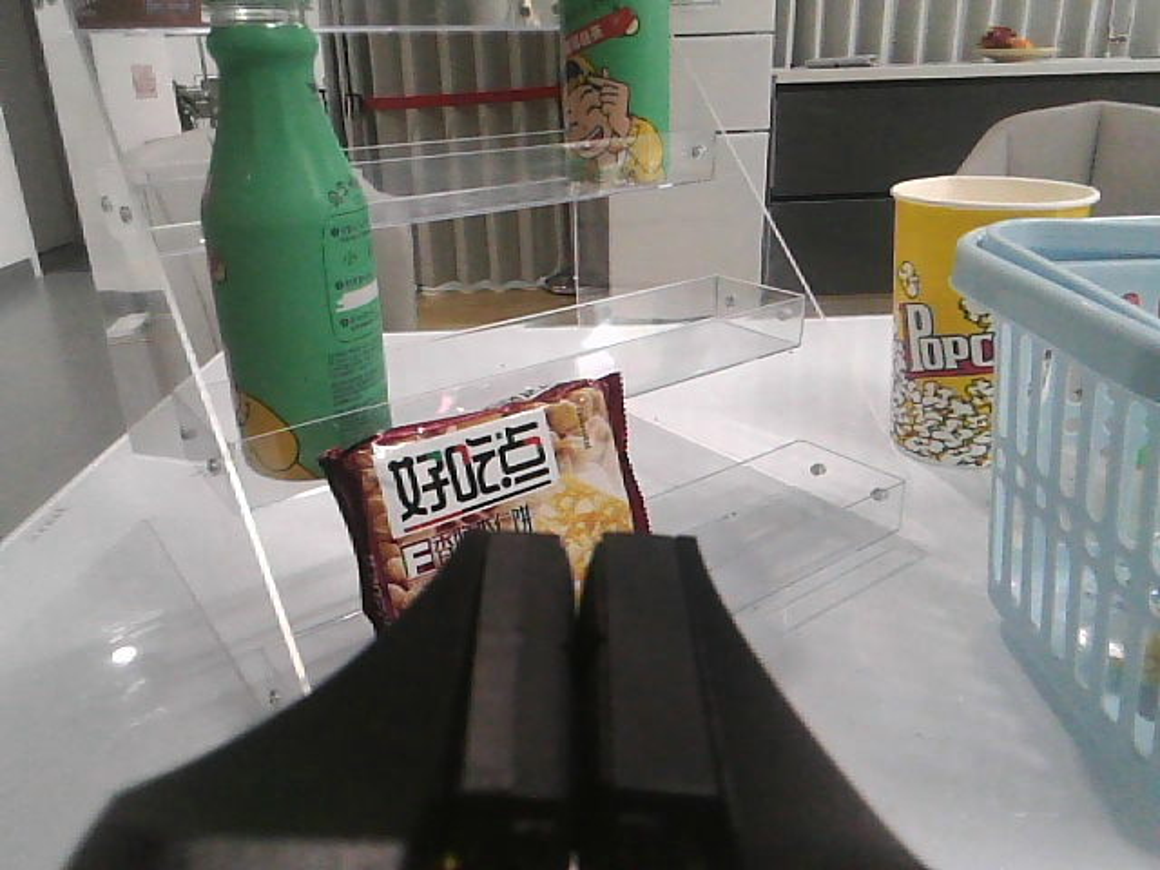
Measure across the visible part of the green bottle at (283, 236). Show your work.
Real size ≈ 6.3 cm
Opposite edges: (206, 247), (369, 226)
Size in the image = √((369 − 206)² + (247 − 226)²) = 164 px
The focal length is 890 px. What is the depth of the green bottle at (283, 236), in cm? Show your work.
Depth = focal length × real size / size in the image = 890 × 6.3 / 164 = 34.2 cm
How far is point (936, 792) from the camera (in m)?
0.341
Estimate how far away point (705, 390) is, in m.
0.758
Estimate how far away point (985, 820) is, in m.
0.327
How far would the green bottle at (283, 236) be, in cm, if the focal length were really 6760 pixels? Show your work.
Depth = focal length × real size / size in the image = 6760 × 6.3 / 164 = 259.7 cm
